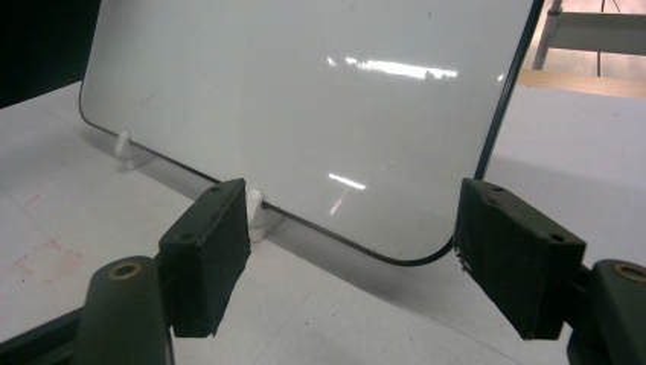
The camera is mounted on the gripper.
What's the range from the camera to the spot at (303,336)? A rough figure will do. 169 millimetres.
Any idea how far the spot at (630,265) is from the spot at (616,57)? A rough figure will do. 1906 millimetres.
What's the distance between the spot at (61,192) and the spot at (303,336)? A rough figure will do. 262 millimetres.
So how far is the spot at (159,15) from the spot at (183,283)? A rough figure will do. 296 millimetres.
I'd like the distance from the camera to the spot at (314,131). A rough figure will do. 194 millimetres.
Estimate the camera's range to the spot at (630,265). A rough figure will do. 66 millimetres.
